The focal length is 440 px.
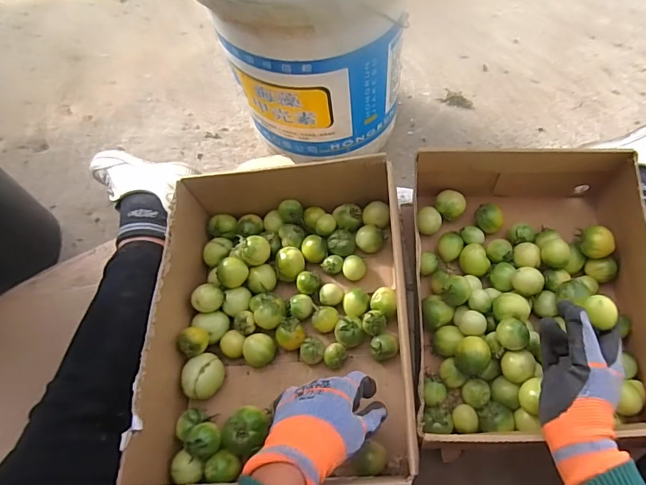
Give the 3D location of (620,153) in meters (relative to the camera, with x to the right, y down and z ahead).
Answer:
(0.364, -0.110, 0.494)

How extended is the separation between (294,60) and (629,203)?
45.2 cm

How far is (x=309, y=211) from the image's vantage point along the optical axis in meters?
0.615

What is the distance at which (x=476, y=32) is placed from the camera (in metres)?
0.952

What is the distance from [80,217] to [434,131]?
2.121 feet

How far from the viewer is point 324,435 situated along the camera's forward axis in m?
0.354

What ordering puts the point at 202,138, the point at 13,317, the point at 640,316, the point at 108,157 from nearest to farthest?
the point at 640,316 → the point at 13,317 → the point at 108,157 → the point at 202,138

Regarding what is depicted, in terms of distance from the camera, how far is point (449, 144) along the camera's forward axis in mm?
806

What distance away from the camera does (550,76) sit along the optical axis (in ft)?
2.807

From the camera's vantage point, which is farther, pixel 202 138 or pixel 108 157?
pixel 202 138

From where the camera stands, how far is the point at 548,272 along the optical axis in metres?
0.529

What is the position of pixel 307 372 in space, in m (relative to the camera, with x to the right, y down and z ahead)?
(-0.016, 0.158, 0.548)

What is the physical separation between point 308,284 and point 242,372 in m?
0.132

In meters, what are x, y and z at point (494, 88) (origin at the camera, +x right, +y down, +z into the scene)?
(0.355, -0.318, 0.865)

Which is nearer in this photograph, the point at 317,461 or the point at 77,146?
the point at 317,461

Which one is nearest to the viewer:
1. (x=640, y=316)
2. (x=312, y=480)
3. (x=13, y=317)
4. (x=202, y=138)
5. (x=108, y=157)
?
(x=312, y=480)

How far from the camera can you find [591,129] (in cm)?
78.7

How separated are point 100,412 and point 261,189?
1.000 feet

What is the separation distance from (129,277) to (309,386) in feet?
1.001

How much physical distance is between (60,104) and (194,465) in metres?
0.797

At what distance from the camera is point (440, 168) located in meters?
0.543

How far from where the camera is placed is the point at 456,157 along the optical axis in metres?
0.532

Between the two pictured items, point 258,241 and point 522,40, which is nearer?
point 258,241
